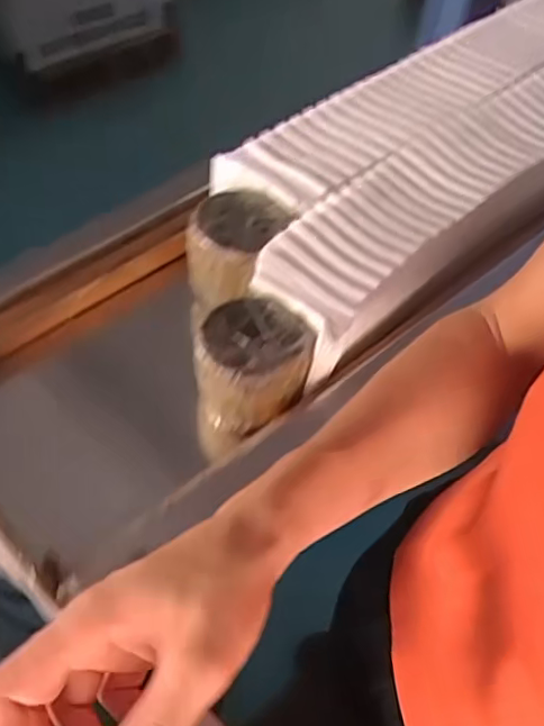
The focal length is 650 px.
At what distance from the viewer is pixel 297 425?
0.50m

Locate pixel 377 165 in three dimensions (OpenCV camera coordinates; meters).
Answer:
(0.092, -0.172, 0.609)

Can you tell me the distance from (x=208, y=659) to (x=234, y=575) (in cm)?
3.3

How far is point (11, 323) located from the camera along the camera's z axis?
1.805 feet

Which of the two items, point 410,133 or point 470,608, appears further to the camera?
point 410,133

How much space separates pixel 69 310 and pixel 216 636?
0.41 meters

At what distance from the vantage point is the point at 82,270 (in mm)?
595

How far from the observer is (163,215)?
0.63 m

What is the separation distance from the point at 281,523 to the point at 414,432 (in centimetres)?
10.2

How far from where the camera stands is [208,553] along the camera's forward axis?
0.26 meters

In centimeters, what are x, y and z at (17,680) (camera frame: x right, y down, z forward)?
(-9.8, 12.2, 23.6)

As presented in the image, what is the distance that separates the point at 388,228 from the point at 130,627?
0.41m

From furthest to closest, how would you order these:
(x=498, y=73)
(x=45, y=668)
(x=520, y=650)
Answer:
1. (x=498, y=73)
2. (x=520, y=650)
3. (x=45, y=668)

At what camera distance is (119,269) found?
0.62 m

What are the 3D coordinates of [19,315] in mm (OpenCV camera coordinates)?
(-215, -39, 555)

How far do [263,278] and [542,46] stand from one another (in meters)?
0.45

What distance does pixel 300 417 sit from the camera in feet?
1.65

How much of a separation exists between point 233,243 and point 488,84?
327 millimetres

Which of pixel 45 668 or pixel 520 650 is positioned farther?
pixel 520 650

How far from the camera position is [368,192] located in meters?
0.58

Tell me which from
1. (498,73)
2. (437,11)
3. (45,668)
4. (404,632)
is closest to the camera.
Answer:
(45,668)

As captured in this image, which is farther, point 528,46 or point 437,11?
point 437,11

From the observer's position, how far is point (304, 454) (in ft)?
1.02
